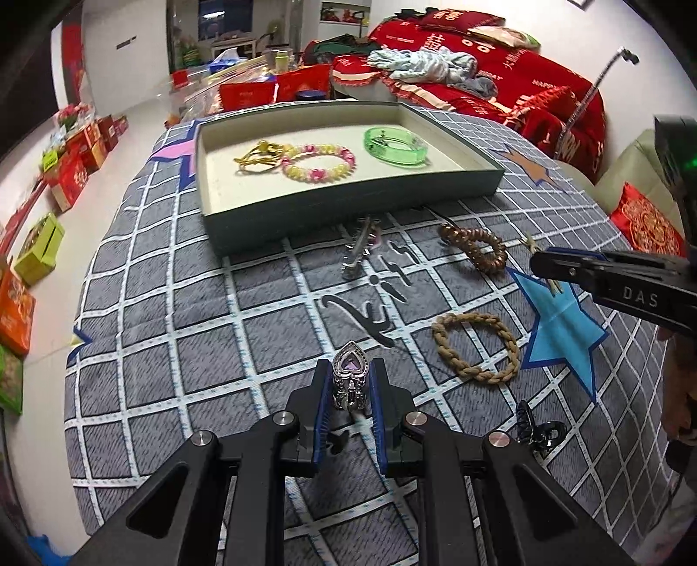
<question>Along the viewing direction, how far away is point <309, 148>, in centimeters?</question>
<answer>Around 24.4 centimeters.</answer>
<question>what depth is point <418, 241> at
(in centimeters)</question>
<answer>19.6 centimeters or so.</answer>
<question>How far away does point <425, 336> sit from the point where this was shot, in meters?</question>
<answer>It's roughly 0.151 meters from the lens.</answer>
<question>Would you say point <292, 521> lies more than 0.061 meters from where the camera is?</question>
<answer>yes</answer>
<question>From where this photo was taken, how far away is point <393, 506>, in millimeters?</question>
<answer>Its depth is about 98 millimeters.</answer>
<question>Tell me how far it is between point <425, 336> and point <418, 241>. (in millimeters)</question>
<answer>It's about 79 millimeters.</answer>
